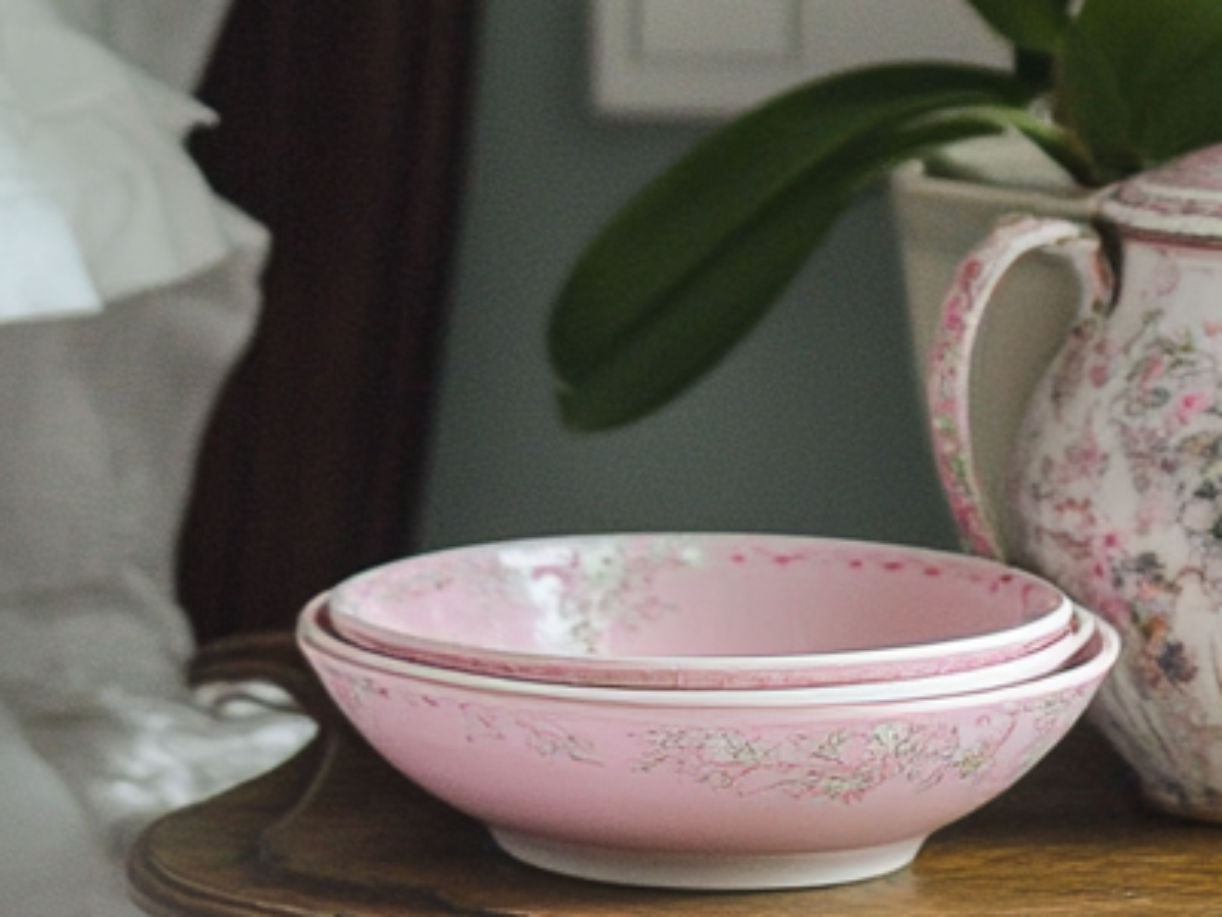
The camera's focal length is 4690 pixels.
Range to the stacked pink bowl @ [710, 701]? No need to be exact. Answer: 97 centimeters
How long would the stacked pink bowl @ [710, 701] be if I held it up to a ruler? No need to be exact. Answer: 16 centimeters
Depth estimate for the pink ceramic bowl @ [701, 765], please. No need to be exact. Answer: 97 centimeters
